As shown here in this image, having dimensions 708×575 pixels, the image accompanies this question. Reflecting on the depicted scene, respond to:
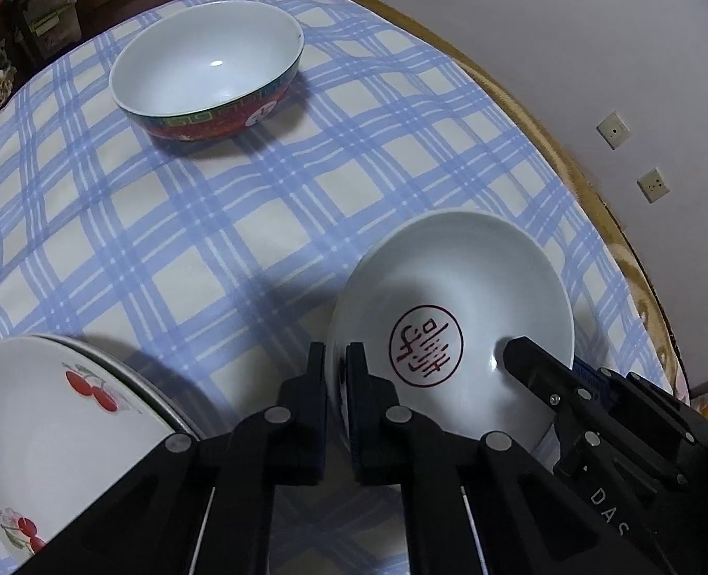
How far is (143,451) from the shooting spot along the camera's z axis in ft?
0.341

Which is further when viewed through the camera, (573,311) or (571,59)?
(571,59)

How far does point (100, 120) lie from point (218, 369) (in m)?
0.192

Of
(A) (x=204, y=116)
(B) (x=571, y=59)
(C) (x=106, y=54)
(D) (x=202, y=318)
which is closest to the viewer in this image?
(A) (x=204, y=116)

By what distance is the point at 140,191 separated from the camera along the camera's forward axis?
0.135 meters

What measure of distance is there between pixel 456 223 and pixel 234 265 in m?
0.103

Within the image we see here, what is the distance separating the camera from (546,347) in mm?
134

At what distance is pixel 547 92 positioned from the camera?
680 mm

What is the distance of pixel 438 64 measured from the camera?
9.22 inches

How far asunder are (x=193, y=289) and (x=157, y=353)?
0.118 feet

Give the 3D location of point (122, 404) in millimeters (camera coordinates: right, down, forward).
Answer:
(-90, 48, 96)

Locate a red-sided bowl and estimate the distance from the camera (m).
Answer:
[209, 72], 0.155 m

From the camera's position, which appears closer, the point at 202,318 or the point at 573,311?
the point at 202,318

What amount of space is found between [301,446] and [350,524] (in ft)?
0.298

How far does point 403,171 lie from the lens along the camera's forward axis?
17.8 cm

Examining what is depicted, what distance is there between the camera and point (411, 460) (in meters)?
0.064

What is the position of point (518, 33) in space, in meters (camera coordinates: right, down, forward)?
(0.483, -0.705, 0.600)

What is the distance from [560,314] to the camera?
0.127 metres

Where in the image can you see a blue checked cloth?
(160, 243)
